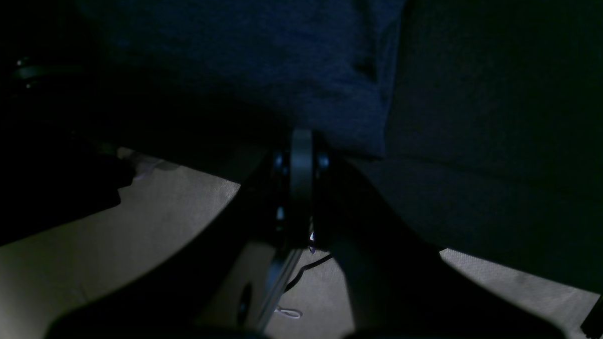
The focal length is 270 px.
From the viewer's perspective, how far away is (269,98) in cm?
16.8

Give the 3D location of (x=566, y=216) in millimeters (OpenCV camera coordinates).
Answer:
(150, 27, 150)

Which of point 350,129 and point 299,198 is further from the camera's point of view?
point 350,129

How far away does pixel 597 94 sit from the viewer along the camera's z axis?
0.133 m

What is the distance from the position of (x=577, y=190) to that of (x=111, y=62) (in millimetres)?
296

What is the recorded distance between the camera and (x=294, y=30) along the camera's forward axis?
15.5 cm

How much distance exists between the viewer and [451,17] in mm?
139

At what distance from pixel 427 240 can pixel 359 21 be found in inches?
5.34

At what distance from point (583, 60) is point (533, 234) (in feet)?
0.313

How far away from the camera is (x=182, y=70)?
17.7cm

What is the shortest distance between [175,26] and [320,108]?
10.3 cm

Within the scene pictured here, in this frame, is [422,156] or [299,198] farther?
[422,156]

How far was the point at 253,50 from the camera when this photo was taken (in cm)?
16.3

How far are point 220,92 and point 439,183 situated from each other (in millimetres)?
146

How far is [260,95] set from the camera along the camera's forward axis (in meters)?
0.169

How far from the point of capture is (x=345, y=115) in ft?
0.522

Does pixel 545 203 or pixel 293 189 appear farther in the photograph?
pixel 545 203

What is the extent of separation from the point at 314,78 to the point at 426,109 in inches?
2.58

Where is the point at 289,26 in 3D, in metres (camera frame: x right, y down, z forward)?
(-0.007, -0.081, 0.155)

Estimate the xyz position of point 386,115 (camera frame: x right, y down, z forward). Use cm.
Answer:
(5.0, -3.2, 15.8)

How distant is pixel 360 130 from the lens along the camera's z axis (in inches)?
6.31
